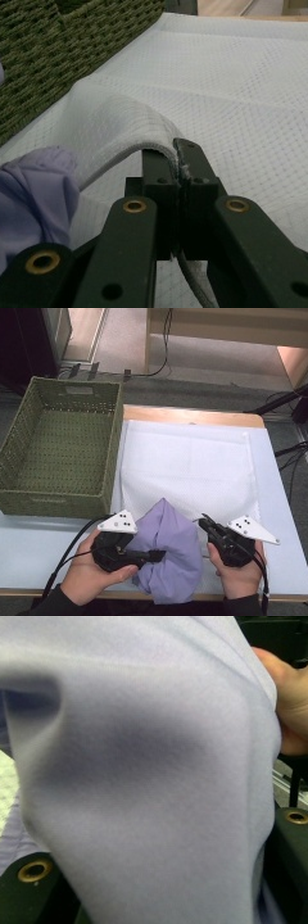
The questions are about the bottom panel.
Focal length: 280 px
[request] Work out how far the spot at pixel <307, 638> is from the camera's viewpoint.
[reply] About 153 mm.
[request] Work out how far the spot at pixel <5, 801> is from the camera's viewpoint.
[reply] About 182 mm.
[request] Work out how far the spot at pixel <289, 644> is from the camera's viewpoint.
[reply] About 158 mm.
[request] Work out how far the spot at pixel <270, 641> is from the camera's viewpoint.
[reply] About 161 mm.
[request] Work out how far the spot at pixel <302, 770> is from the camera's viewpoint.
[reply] About 231 mm.
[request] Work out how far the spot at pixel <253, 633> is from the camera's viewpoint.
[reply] About 162 mm.
